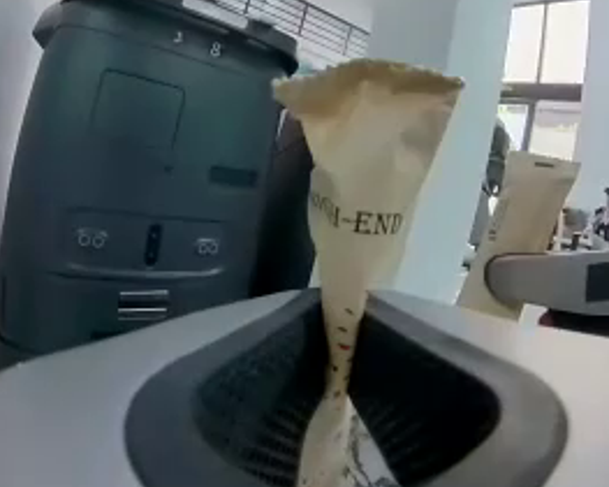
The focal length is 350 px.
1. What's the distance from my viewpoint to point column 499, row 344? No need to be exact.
~78 mm
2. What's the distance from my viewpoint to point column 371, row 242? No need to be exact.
~96 mm
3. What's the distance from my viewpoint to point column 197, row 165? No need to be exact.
~675 mm
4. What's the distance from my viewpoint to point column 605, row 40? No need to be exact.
~3651 mm
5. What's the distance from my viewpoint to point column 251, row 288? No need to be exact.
~926 mm
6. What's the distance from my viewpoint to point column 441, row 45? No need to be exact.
~513 mm
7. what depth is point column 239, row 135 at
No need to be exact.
~703 mm
